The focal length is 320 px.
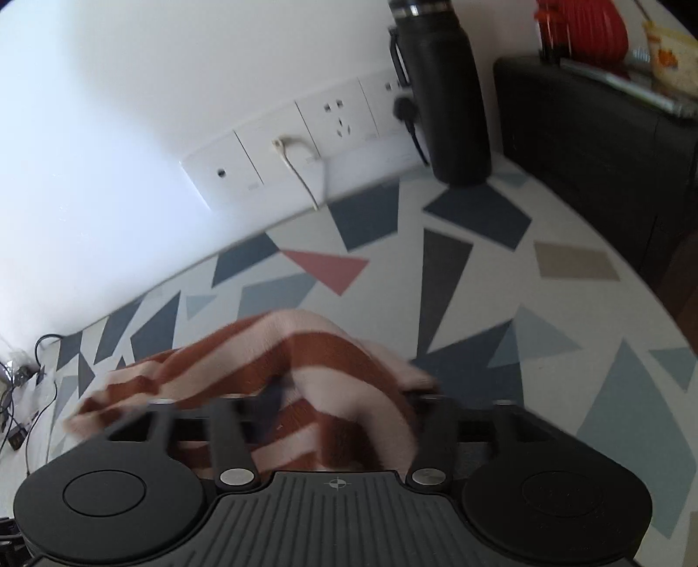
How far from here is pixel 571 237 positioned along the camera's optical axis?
0.261 metres

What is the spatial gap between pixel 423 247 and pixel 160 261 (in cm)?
39.6

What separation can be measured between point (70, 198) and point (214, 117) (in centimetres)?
26.5

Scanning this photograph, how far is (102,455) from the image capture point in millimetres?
53

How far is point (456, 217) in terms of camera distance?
336 millimetres

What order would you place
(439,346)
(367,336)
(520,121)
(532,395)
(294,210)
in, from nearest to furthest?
(532,395)
(439,346)
(367,336)
(520,121)
(294,210)

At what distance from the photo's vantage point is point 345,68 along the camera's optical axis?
12.91 inches

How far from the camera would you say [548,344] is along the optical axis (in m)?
0.212

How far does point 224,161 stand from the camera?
0.386m

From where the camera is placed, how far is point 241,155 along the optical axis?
0.386m

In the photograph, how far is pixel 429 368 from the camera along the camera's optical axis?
0.241 metres

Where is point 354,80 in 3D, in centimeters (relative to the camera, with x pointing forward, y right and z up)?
(34.0, 2.7, 27.7)

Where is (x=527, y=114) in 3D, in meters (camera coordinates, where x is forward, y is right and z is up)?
(0.300, 0.238, 0.231)

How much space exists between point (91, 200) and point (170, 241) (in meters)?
0.150

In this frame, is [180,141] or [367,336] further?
[180,141]

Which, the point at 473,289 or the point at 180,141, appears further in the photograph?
the point at 180,141

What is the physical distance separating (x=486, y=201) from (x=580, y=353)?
0.692 feet

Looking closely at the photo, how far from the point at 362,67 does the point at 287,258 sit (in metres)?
0.264

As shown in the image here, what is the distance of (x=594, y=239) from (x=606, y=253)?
0.022 m

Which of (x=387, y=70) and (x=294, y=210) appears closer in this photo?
(x=387, y=70)

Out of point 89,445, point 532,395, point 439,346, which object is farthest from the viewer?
point 439,346

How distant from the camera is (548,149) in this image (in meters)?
0.296

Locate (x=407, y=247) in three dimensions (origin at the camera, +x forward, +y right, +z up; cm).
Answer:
(33.4, 7.7, 5.8)
